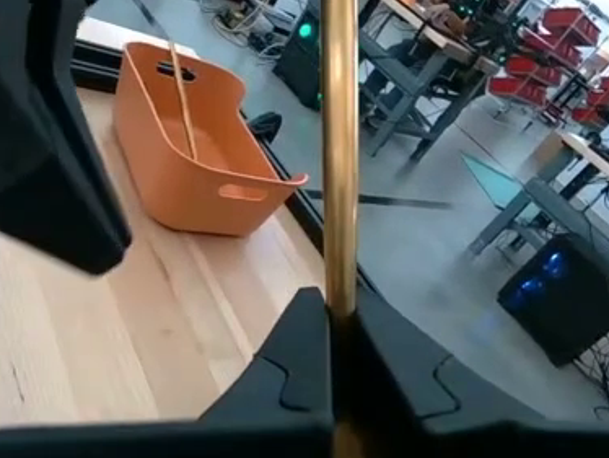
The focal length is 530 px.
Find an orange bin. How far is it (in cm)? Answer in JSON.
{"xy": [217, 193], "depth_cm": 43.3}
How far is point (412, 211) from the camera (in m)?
3.198
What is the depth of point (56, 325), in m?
0.332
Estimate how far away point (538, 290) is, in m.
2.746
